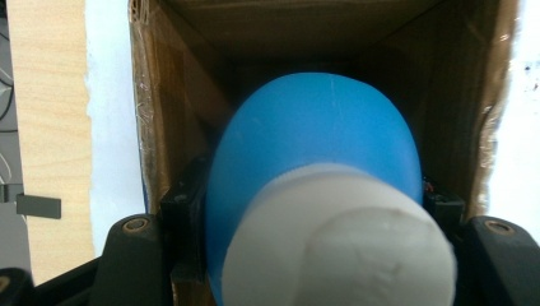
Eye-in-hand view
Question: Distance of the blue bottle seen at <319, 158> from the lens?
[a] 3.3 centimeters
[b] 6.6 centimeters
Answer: [b]

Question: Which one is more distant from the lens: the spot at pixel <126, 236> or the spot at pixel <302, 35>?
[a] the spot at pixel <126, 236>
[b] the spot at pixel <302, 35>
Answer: [b]

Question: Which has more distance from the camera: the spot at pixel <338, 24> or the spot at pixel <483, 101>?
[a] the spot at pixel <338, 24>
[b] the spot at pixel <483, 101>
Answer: [a]

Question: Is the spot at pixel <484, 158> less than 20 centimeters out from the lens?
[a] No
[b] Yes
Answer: [b]

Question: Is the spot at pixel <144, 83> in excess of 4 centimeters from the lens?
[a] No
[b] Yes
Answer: [b]

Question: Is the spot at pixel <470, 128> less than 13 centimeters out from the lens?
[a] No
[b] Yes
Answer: [b]

